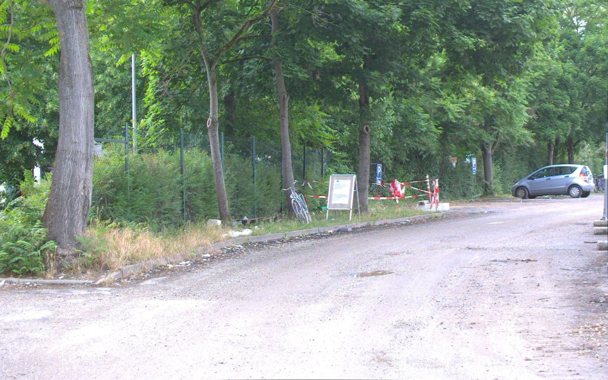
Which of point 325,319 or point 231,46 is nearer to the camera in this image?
point 325,319

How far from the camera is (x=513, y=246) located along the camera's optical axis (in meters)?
18.6

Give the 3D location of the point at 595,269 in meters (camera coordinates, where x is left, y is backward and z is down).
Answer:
(-4.00, -14.77, 1.12)

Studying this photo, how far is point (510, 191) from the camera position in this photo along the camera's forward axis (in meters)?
51.3

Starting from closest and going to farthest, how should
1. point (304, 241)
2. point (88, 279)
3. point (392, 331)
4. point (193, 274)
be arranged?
point (392, 331) → point (88, 279) → point (193, 274) → point (304, 241)

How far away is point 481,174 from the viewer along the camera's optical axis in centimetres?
5357

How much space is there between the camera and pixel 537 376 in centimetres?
776

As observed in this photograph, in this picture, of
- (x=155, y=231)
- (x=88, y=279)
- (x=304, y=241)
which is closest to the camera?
(x=88, y=279)

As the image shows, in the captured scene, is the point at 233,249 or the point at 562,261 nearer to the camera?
the point at 562,261

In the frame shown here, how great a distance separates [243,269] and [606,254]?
5645 mm

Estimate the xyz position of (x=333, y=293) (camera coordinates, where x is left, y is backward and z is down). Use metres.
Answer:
(-0.38, -13.01, 1.28)

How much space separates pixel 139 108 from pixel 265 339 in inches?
805

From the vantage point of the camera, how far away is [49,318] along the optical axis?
11175 mm

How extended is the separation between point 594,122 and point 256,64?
3983 centimetres

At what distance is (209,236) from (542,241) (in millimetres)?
6160

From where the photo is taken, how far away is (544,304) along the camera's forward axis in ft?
38.4

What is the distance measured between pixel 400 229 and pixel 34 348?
16.1 m

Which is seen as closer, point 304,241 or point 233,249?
point 233,249

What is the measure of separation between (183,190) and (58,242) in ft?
19.5

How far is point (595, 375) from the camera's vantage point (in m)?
7.87

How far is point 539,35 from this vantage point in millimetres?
27276

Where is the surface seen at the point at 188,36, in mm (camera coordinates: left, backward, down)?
(2204, -21148, -2895)

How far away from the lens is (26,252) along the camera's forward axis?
14080 mm
